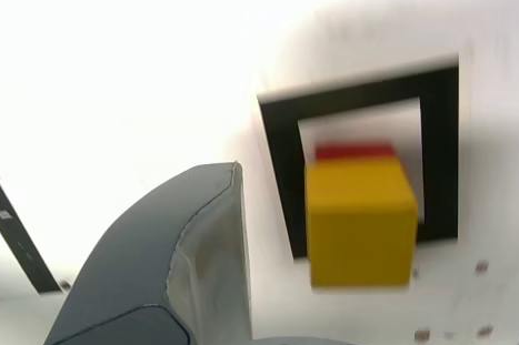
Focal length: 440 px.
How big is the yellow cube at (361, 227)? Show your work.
Real size: about 6.4 cm
Opposite edges: (361, 158), (361, 285)
Size in pixels = 285 - 158 = 127 px
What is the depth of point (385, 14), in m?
0.198
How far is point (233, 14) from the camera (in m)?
0.205
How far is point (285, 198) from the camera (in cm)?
25.3
